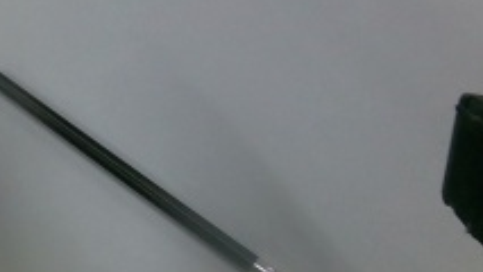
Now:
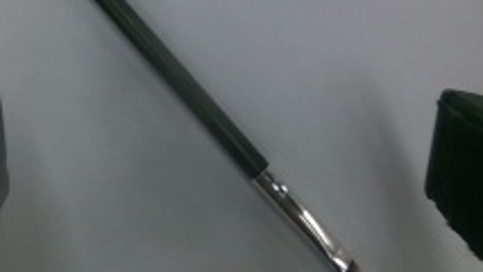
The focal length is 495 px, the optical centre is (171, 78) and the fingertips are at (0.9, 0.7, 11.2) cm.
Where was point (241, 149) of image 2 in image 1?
[232, 247]
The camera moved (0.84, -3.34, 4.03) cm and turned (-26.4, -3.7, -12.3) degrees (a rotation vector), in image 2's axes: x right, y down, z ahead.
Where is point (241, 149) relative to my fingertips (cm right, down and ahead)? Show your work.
In image 1: (232, 247)
Lens distortion: small
Without the rotation = (232, 247) rotated by (26.4, 3.7, 12.3) degrees = (249, 27)
Disparity in y = 27 - 149 = -122 px
Pixels from centre = 27 - 78 = -51 px
Depth = (focal length * move down - pixels from centre * move ahead) / disparity = (495 * (-3.34) - (-51) * 4.03) / (-122) = (-1653.3 - (-205.53)) / (-122) = -1447.77 / (-122) = 11.9 cm
Right of the camera = (x - centre x) * depth / focal length = (241 - 171) * 11.9 / 495 = 1.7 cm
Down from the camera = (y - centre y) * depth / focal length = (149 - 78) * 11.9 / 495 = 1.7 cm
From the fingertips = (right, down, depth) - fingertips = (1.7, 1.7, 11.9) - (0.9, 0.7, 11.2) = (0.8, 1.0, 0.7) cm
Would the fingertips close on that exact spot? maybe
